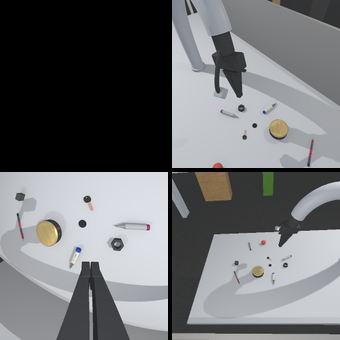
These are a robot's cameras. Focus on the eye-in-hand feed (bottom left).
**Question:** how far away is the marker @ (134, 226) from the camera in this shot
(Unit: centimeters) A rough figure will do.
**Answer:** About 22 cm.

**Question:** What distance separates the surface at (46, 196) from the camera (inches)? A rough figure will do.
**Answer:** Its depth is about 10 in.

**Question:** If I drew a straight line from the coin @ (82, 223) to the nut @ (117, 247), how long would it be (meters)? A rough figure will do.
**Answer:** It comes to 0.12 m.

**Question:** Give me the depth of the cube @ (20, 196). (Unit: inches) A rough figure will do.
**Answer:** Approximately 10 in.

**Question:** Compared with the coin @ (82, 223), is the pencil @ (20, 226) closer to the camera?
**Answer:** nope

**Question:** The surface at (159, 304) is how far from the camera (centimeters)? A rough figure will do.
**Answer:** 34 cm from the camera.

